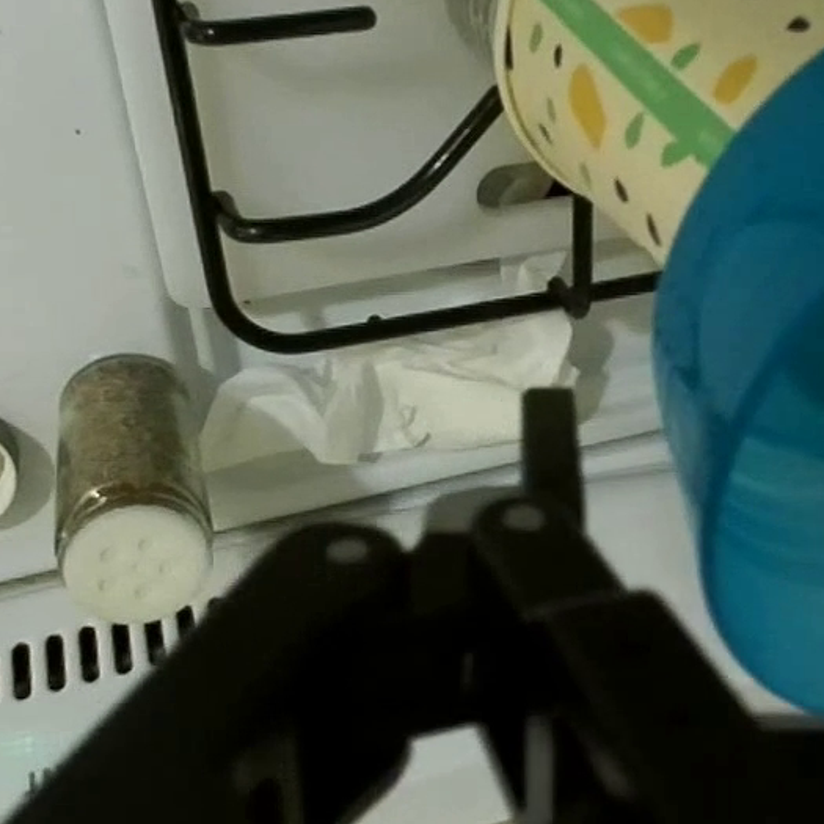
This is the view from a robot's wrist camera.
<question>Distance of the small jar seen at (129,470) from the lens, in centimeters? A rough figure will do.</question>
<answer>About 33 cm from the camera.</answer>
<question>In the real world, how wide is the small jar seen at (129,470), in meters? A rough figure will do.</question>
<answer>Looks like 0.04 m.</answer>
